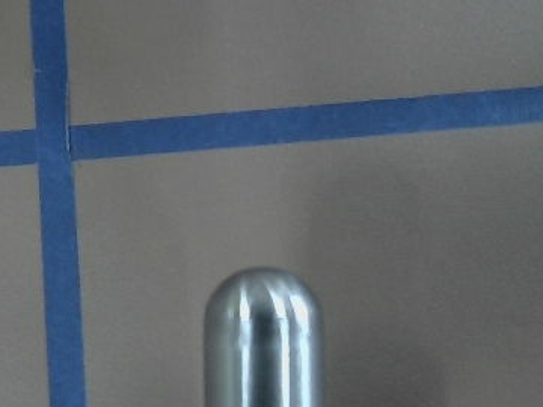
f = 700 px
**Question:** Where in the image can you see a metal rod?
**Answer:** (x=263, y=392)

